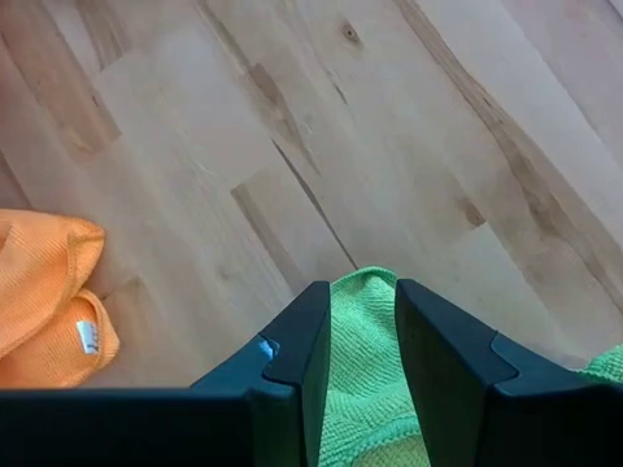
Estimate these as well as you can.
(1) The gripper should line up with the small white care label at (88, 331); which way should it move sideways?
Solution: left
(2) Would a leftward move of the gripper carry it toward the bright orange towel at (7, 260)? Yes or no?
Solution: yes
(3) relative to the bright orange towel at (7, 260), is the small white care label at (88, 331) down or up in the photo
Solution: down
